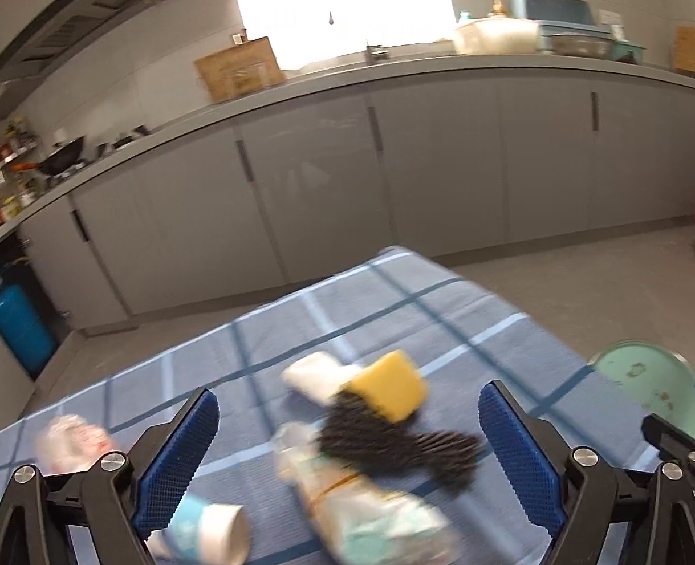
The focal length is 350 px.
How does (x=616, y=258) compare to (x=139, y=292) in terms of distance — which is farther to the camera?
(x=139, y=292)

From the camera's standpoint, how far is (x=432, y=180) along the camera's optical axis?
1.14 m

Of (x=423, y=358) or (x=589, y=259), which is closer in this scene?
(x=423, y=358)

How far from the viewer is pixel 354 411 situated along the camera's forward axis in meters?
0.22

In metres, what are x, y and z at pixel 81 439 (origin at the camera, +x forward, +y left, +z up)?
(0.257, 0.273, -0.159)

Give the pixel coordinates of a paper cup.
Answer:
(213, 536)

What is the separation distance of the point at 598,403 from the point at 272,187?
1112 mm

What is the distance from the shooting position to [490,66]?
0.90 metres

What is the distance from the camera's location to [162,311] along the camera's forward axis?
4.725ft

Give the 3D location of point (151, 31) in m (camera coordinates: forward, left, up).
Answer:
(1.226, 0.978, 1.271)

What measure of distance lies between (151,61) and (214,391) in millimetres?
1776

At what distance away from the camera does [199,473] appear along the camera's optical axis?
0.887 ft

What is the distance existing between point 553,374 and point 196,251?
1.27 metres

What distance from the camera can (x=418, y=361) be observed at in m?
0.34

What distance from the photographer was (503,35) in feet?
2.83

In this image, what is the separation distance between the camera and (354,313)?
1.410 ft

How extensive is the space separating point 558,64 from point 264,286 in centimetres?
138.5

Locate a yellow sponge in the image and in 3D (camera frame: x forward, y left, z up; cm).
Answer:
(392, 385), at (27.9, -3.7, -8.4)

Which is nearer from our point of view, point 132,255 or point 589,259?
point 589,259
